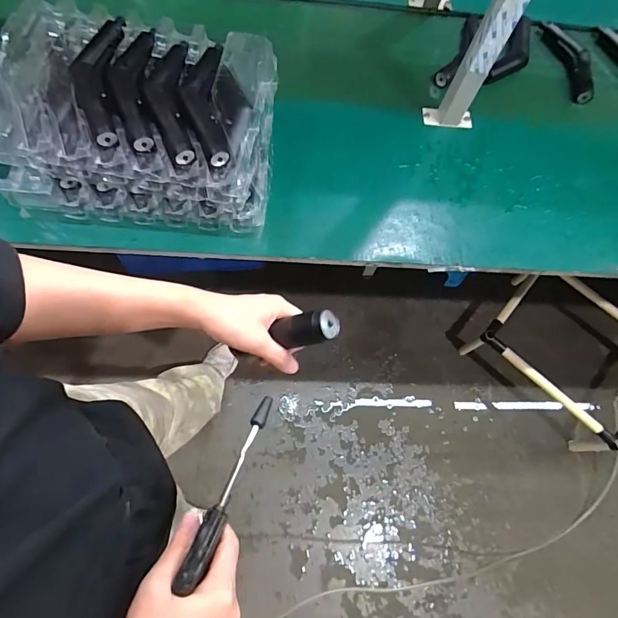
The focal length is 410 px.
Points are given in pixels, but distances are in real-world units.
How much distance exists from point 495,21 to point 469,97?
0.143 m

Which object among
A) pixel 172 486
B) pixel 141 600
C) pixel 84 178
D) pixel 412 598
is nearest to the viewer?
pixel 141 600

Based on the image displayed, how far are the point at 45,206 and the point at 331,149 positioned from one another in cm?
48.8

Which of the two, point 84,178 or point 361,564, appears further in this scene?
point 361,564

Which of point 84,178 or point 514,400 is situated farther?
point 514,400

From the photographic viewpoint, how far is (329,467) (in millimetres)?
1243

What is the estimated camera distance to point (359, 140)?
2.531 feet

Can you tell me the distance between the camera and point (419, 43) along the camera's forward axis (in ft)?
2.950

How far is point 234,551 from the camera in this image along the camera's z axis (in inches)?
13.80

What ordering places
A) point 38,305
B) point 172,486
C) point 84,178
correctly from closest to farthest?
point 38,305, point 172,486, point 84,178

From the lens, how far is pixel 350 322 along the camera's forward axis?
1.384m

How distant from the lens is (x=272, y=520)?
117.8 centimetres

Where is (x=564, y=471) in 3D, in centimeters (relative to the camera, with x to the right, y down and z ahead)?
(77.9, 49.7, 124.9)

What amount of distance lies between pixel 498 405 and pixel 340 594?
73.1 cm

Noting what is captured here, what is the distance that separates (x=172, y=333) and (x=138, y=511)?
0.921 metres

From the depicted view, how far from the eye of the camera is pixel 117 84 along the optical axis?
1.944 feet

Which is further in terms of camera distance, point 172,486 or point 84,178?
point 84,178

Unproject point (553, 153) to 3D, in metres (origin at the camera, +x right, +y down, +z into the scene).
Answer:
(0.482, -0.305, 0.806)

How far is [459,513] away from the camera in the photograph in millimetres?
1200

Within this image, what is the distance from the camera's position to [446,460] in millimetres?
1260

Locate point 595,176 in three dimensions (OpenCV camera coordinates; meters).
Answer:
(0.542, -0.252, 0.775)

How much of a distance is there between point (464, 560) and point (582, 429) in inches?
21.54

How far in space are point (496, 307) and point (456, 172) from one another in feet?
2.549
